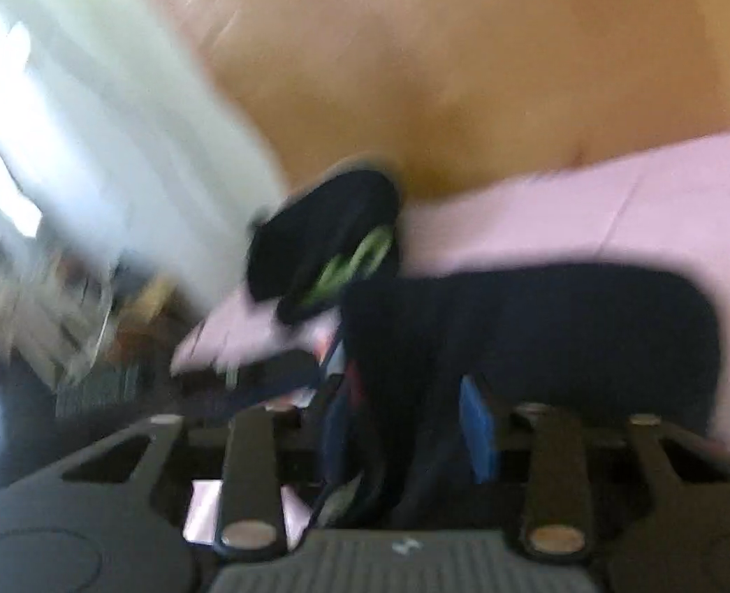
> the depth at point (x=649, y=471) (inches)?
2.7 inches
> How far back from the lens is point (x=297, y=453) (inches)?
3.6 inches
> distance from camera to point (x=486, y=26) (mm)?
410 millimetres
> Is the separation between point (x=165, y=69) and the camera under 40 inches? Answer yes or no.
yes
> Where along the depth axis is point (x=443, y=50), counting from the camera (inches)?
17.5 inches
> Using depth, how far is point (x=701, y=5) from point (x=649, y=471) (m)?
0.415 metres
